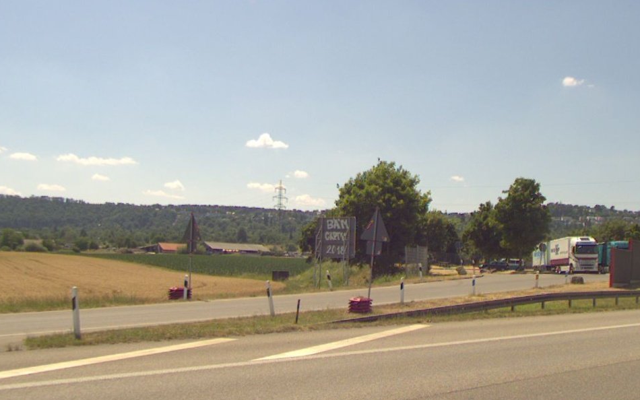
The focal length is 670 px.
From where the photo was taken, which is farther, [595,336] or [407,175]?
[407,175]

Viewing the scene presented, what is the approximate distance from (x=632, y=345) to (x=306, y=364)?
23.8ft

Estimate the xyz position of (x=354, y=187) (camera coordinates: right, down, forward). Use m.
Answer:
(2.82, -0.94, 55.47)

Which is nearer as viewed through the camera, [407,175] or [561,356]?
[561,356]

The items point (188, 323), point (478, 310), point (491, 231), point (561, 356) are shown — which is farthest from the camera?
point (491, 231)

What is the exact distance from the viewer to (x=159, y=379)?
29.2 ft

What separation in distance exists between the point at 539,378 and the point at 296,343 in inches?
216

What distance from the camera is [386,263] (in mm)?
51981

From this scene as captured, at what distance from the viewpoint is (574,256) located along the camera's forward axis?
2842 inches

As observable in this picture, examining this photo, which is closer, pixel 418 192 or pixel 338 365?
pixel 338 365

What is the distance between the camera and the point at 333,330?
16249 mm

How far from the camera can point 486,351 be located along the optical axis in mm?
12259

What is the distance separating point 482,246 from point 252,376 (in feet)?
231

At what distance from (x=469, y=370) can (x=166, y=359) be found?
4.85 m

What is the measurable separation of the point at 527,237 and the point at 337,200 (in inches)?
872

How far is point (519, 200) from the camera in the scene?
64181 mm

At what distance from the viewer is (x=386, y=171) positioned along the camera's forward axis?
56.5 meters

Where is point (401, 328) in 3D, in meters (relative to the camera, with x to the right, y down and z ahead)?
(2.12, 3.18, 17.05)

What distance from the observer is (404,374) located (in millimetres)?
9432

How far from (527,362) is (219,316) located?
11.0 m

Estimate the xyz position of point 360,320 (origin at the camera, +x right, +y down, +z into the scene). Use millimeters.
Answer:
(1123, 3200, 18308)

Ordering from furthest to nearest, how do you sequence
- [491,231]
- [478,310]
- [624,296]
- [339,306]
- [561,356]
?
[491,231], [624,296], [339,306], [478,310], [561,356]

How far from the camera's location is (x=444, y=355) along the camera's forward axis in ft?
38.3
